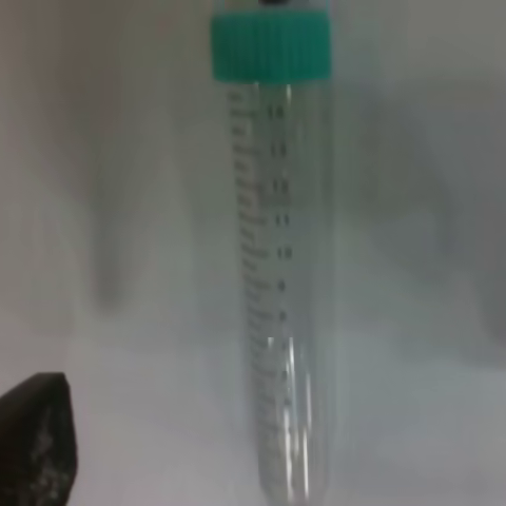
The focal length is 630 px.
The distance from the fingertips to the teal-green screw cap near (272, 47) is 0.07 m.
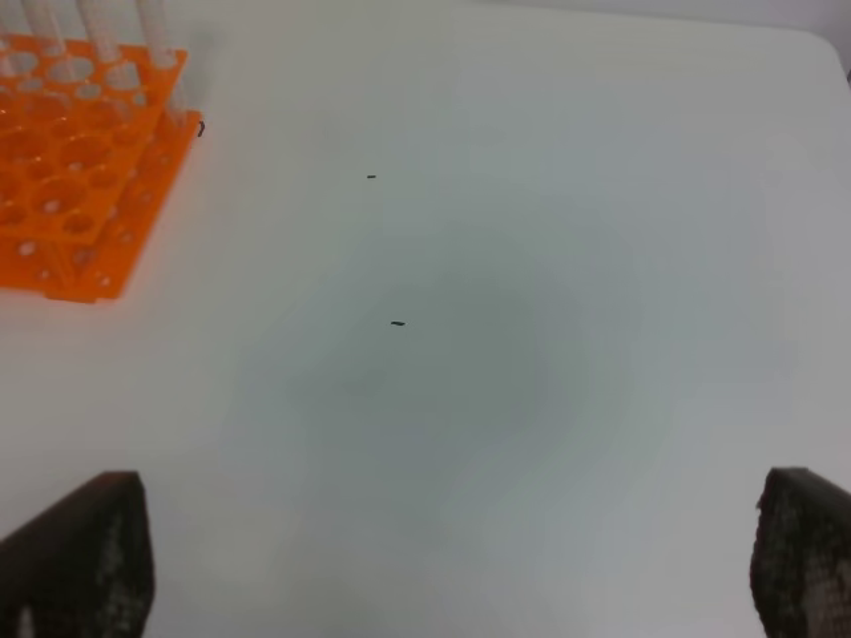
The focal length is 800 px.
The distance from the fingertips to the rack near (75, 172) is 0.41 m.
